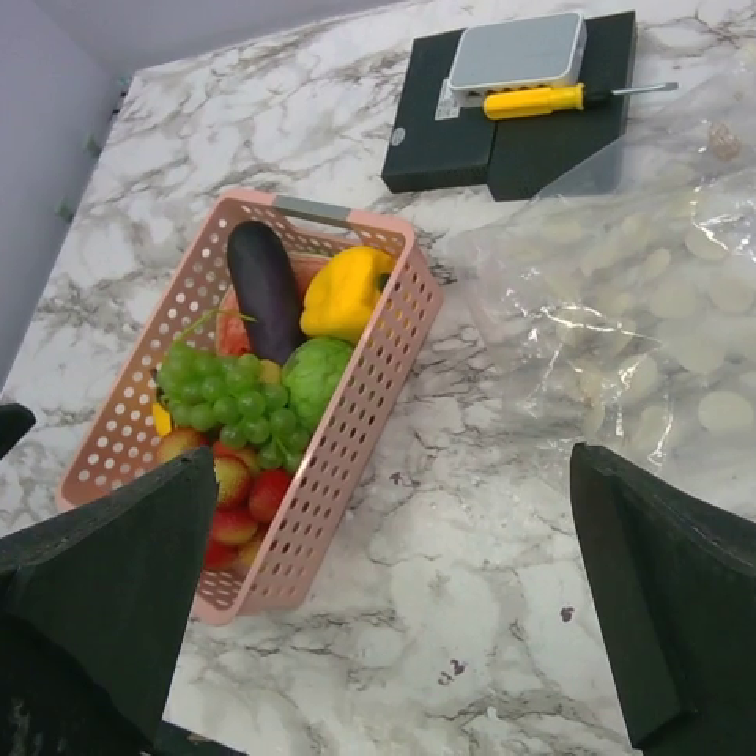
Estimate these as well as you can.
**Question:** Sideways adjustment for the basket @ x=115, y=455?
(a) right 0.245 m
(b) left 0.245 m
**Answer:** b

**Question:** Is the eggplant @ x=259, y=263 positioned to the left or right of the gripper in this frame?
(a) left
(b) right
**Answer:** a

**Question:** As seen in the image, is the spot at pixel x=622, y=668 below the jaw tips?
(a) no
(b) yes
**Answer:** b

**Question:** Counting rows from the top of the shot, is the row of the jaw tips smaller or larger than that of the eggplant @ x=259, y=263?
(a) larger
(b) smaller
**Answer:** a

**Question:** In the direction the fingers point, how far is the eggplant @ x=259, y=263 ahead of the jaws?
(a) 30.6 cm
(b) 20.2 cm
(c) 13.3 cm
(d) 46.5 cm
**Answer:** a

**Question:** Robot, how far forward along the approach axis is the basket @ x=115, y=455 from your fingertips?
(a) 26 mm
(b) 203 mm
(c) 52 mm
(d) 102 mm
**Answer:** b

